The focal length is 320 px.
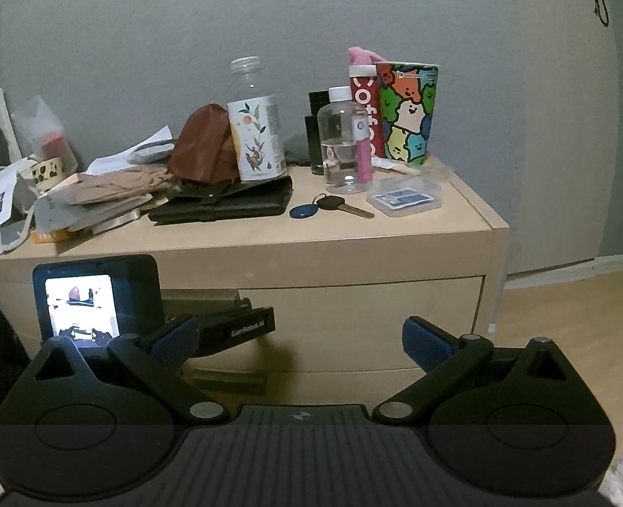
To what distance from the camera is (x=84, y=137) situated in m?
0.65

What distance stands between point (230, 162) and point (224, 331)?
0.28 metres

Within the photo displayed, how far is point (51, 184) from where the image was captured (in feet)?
1.80

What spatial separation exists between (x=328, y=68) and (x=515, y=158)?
456mm

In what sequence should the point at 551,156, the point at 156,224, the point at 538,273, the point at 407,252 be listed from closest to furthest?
the point at 407,252 < the point at 156,224 < the point at 551,156 < the point at 538,273

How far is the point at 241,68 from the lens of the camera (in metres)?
0.36

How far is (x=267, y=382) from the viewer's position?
36.5cm

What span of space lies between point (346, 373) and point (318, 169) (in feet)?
0.92

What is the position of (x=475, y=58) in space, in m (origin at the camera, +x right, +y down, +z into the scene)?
(0.339, -0.390, 0.507)

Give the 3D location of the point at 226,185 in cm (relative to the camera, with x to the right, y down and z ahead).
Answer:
(-10.5, -8.3, 38.4)

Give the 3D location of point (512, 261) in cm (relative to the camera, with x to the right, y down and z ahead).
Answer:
(59.0, 2.9, 82.1)

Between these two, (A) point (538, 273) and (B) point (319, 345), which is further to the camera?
(A) point (538, 273)

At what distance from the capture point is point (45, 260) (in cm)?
33.0

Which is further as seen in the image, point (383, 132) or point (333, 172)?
point (383, 132)

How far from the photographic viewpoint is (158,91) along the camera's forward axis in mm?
594

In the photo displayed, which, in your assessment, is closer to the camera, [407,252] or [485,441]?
[485,441]

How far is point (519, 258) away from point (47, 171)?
4.121 ft

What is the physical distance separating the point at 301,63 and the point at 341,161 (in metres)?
0.34

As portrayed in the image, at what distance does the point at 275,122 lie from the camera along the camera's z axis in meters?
0.40

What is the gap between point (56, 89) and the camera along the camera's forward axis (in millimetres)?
584

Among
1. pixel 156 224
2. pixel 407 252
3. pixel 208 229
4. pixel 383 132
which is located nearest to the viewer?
pixel 407 252

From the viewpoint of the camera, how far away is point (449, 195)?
1.074ft

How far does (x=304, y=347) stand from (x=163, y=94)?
2.002 feet
